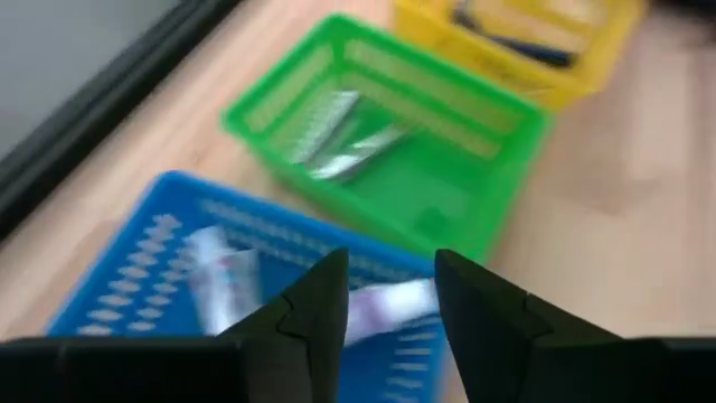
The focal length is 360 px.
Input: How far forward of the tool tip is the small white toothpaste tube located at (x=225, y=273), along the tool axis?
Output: 8 cm
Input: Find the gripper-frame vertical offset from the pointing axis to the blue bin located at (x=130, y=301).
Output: Down 4 cm
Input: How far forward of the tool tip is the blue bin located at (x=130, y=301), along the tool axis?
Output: 5 cm
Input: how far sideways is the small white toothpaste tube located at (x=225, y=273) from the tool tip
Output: Left 8 cm
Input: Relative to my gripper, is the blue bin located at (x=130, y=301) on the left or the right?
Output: Left
